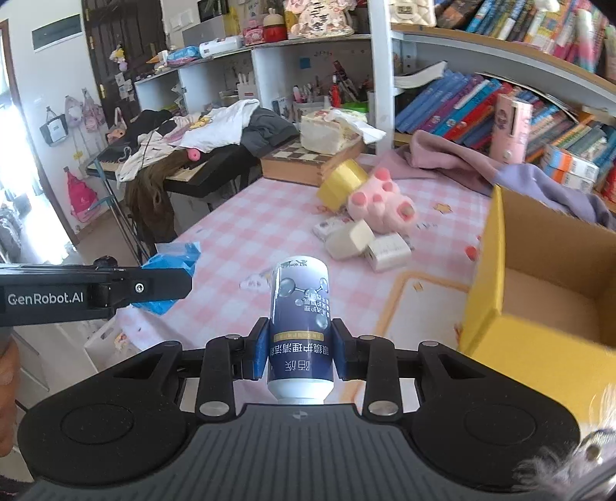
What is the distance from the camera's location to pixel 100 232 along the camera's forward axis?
2.028 m

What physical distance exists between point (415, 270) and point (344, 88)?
676mm

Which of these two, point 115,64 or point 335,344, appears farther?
point 115,64

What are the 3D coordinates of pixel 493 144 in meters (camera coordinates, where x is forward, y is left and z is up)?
(0.503, -0.442, 0.253)

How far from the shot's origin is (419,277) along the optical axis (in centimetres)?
35.1

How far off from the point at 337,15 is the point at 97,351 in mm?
1491

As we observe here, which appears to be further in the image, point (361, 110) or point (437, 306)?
point (361, 110)

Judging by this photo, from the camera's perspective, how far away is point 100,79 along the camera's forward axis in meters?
1.614

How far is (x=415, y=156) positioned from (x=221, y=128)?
496 mm

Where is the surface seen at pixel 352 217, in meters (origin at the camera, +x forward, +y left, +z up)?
(0.424, -0.083, 0.058)

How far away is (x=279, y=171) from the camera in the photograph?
587 mm

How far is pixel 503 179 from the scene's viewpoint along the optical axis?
1.418ft

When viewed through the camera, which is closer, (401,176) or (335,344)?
(335,344)

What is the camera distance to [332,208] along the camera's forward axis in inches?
17.59

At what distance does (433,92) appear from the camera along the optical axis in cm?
56.4

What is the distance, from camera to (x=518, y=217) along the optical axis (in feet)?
0.950

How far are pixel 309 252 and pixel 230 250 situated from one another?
122 mm

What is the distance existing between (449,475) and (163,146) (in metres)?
0.923

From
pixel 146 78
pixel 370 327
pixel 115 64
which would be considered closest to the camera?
pixel 370 327

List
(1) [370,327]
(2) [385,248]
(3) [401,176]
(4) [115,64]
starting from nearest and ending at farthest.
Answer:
1. (1) [370,327]
2. (2) [385,248]
3. (3) [401,176]
4. (4) [115,64]

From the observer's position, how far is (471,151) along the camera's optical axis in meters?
0.471

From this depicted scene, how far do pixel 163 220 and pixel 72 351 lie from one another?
0.970m

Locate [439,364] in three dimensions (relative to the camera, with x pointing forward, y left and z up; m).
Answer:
(0.072, -0.041, -0.031)
